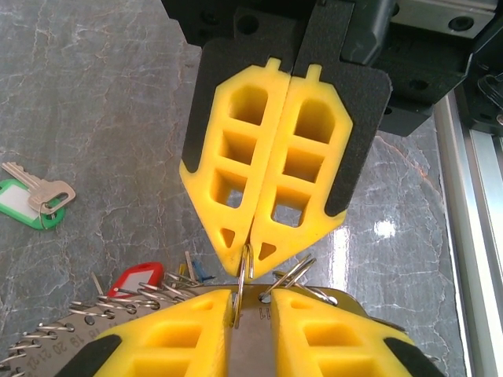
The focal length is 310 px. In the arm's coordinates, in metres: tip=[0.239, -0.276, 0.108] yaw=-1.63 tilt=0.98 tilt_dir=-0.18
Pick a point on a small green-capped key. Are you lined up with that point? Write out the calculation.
Small green-capped key: at (14, 194)
Spot straight below the gripper: (249, 305)
Gap right in the picture ≈ -0.136 m
Gap up in the picture ≈ 0.077 m
Picture right, in the arm's axes = (cos(yaw), sin(yaw)) = (cos(-1.63), sin(-1.63)) = (-0.059, -0.998)
Picture up, in the arm's axes = (-sin(yaw), cos(yaw)) = (0.998, -0.059)
Move = gap right × picture right + gap up × picture up = -0.136 × (-0.059, -0.998) + 0.077 × (0.998, -0.059) = (0.085, 0.131) m
Target = tip + move = (0.239, -0.276) + (0.085, 0.131) = (0.324, -0.145) m
Length of the move = √(0.085² + 0.131²) = 0.156 m
Lined up (within 0.02 m)? 0.156 ≥ 0.02, so no
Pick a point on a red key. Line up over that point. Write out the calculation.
Red key: at (149, 272)
Spot straight below the gripper: (249, 305)
Gap right in the picture ≈ -0.044 m
Gap up in the picture ≈ 0.028 m
Picture right, in the arm's axes = (cos(yaw), sin(yaw)) = (cos(-1.63), sin(-1.63)) = (-0.059, -0.998)
Picture up, in the arm's axes = (-sin(yaw), cos(yaw)) = (0.998, -0.059)
Move = gap right × picture right + gap up × picture up = -0.044 × (-0.059, -0.998) + 0.028 × (0.998, -0.059) = (0.031, 0.042) m
Target = tip + move = (0.239, -0.276) + (0.031, 0.042) = (0.270, -0.234) m
Length of the move = √(0.031² + 0.042²) = 0.052 m
Already lined up (within 0.02 m)? 0.052 ≥ 0.02, so no
